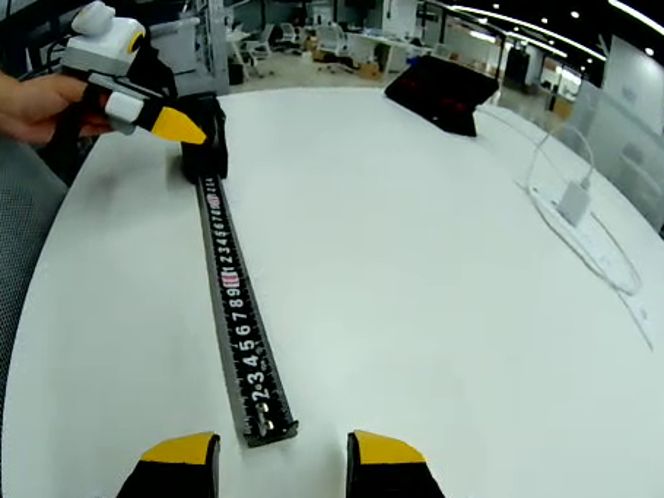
Q1. How far is point (529,329) from where the picture was taken?
Options: 10.0cm | 18.9cm | 35.8cm
A1. 18.9cm

Q2. Quick one: depth of the blade at pixel (237,295)?
Options: 10.9cm | 4.0cm | 18.0cm | 6.6cm
A2. 18.0cm

Q3. I need to know if point (159,435) is closer than 20cm to the camera.
Options: No | Yes
A3. Yes

